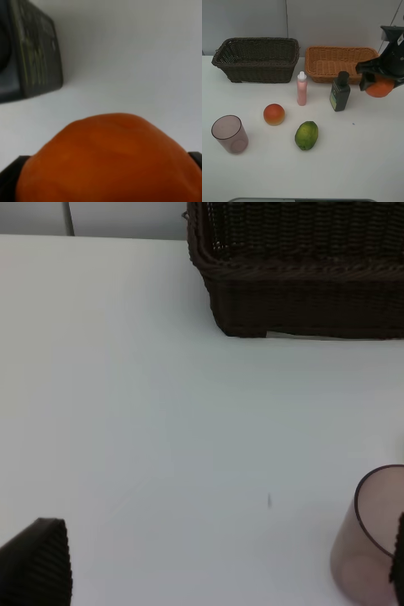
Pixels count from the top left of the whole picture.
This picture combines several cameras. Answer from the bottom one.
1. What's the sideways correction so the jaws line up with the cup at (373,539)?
8.6 cm right
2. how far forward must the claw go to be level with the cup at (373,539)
approximately 13.8 cm
